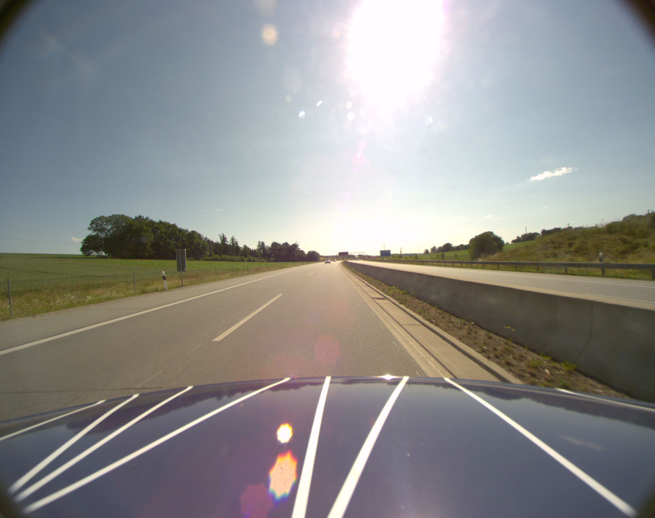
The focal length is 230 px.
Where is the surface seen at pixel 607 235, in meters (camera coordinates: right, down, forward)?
(22.83, -2.16, 18.87)

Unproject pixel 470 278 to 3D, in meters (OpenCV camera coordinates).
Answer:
(8.90, 1.08, 14.48)

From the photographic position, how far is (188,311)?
7822 millimetres

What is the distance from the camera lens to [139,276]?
114ft

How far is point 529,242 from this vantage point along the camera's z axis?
26.5 meters

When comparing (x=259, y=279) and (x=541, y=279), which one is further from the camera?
(x=259, y=279)

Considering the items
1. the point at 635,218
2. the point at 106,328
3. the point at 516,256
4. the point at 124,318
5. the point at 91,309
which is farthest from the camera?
the point at 516,256

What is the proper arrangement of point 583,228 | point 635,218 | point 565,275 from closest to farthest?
point 565,275 < point 635,218 < point 583,228

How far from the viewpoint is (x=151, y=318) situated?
7.12 metres

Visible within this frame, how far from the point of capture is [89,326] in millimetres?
6369

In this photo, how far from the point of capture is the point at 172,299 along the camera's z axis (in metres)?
10.6

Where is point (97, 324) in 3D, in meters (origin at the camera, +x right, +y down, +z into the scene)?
(-6.51, 1.78, 6.48)

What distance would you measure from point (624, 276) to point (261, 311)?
60.7ft

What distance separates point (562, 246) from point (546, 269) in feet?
26.7

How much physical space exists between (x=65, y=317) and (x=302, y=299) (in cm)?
778

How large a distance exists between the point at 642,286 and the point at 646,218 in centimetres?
1343

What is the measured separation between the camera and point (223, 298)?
10.3 meters

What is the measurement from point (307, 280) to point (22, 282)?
3104 cm

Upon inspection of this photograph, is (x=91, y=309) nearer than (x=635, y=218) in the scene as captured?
Yes

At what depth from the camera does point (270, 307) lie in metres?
8.13

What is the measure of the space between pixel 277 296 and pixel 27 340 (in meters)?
6.91

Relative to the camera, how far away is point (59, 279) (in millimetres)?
28233

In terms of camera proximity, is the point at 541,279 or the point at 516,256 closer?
the point at 541,279
